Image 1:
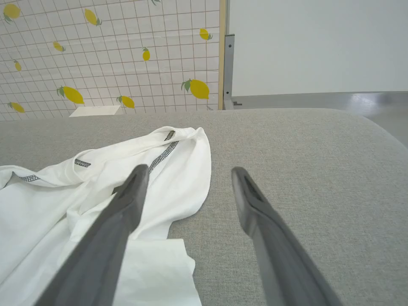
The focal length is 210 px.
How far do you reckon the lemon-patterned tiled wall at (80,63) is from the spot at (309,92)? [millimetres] 1068
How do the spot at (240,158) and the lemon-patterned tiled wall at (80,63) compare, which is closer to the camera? spot at (240,158)
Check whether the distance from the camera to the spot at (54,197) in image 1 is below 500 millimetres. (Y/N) Y.
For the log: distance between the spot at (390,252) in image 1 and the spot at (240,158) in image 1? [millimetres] 185
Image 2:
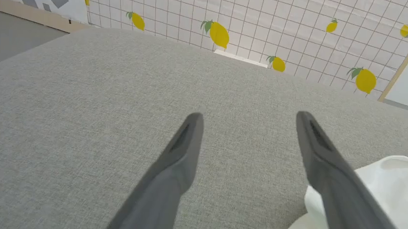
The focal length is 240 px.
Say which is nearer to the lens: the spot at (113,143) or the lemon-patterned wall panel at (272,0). spot at (113,143)
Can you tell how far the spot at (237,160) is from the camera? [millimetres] 227
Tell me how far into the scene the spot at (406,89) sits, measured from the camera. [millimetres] 926
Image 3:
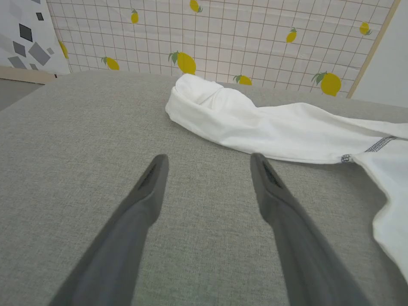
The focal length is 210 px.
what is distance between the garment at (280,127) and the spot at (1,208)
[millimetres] 277
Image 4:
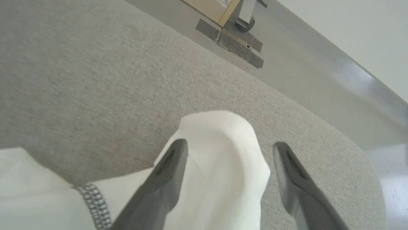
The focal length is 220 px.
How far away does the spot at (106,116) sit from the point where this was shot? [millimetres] 155
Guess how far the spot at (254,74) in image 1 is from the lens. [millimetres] 1025
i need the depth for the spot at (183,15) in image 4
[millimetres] 698
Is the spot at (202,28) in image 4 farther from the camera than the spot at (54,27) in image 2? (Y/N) N.
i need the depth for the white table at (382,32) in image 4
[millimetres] 706
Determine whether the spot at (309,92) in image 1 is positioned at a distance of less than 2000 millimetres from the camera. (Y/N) Y.
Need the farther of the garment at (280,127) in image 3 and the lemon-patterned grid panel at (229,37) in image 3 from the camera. lemon-patterned grid panel
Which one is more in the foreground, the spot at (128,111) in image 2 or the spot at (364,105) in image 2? spot at (128,111) in image 2
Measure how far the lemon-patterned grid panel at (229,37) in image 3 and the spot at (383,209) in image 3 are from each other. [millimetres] 771
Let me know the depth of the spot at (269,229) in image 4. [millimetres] 173
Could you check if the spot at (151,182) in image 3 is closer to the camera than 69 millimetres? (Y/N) N.
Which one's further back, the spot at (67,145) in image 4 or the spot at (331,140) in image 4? spot at (331,140) in image 4
